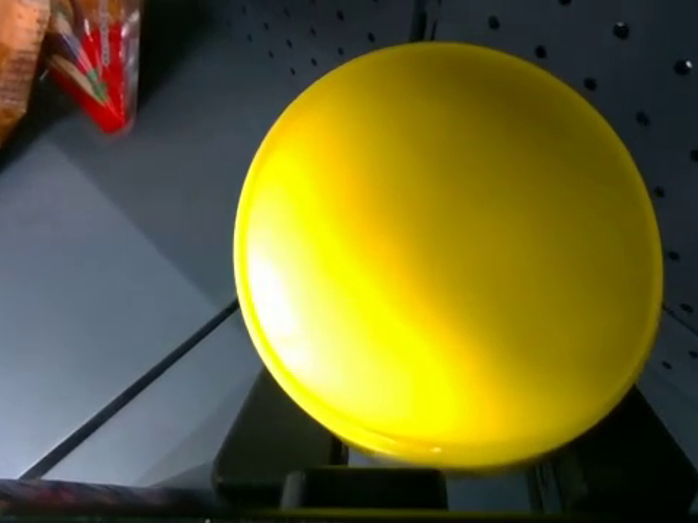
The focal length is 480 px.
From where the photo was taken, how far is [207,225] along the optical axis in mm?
311

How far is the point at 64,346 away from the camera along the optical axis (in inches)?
10.78

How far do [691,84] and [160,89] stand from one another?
33.8 centimetres

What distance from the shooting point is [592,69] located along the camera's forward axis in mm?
178

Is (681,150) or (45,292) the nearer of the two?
(681,150)

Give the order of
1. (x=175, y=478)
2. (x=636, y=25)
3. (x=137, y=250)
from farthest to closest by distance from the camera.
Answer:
1. (x=137, y=250)
2. (x=175, y=478)
3. (x=636, y=25)

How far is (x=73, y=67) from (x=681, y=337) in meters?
0.391

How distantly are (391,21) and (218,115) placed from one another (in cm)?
15.9

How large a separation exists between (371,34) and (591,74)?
13.2cm

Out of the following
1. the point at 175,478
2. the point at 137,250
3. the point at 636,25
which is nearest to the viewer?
the point at 636,25

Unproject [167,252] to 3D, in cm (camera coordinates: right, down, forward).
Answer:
(-11.0, -0.6, 30.2)

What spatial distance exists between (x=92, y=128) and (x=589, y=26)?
32.0 centimetres

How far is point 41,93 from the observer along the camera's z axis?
355 mm

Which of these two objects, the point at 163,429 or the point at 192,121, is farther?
the point at 192,121

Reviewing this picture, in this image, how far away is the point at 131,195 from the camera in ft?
1.054

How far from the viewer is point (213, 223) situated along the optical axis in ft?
1.023

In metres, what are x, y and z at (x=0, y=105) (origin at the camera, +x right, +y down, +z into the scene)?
(-0.206, -0.093, 0.299)

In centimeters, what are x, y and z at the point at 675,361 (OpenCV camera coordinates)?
(17.4, 5.3, 23.8)

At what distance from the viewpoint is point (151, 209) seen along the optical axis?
316 mm

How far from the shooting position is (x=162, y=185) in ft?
1.067

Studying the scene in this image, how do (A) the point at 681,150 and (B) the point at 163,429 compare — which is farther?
(B) the point at 163,429

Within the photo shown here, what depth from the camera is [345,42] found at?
28.7 centimetres

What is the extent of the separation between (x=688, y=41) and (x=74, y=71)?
0.340 metres
